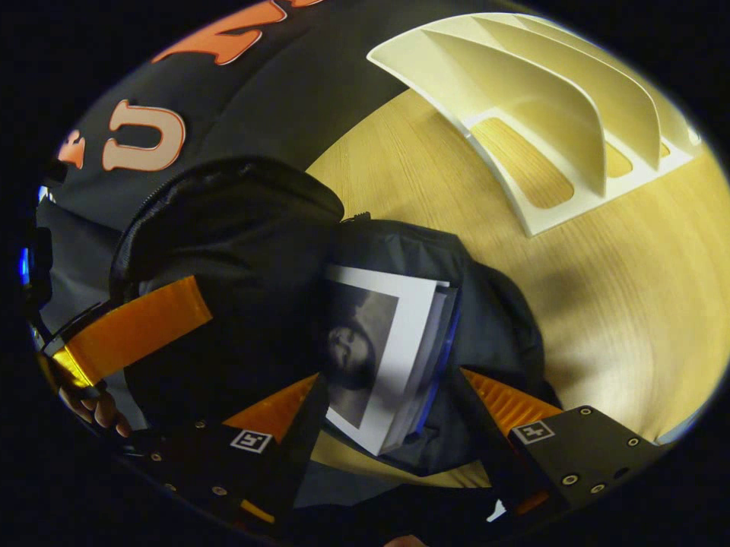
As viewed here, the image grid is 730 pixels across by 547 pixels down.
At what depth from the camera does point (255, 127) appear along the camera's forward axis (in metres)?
0.430

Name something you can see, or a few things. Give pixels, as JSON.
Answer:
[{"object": "schoolbag", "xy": [249, 251]}, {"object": "bookshelf", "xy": [562, 114]}]

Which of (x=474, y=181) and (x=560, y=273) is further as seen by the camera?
(x=474, y=181)

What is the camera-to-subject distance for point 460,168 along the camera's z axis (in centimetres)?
23.1

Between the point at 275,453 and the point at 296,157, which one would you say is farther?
the point at 296,157

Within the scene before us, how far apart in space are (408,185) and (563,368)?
27.2 cm

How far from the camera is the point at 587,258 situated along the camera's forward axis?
12.0 centimetres

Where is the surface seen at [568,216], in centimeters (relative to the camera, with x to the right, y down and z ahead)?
(15.6, -5.2, 13.6)

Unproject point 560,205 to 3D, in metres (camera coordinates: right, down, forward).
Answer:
(0.155, -0.065, 0.143)

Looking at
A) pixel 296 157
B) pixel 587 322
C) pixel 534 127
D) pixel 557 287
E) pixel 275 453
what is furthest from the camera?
pixel 296 157

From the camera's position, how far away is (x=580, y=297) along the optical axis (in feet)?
0.390

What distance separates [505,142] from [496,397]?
26.5 cm

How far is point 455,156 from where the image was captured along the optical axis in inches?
9.48

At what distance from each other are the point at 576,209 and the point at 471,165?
0.417ft

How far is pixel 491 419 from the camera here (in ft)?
0.259

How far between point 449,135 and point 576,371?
321 mm

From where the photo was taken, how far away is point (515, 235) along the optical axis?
6.72 inches

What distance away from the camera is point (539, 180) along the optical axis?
16.1cm
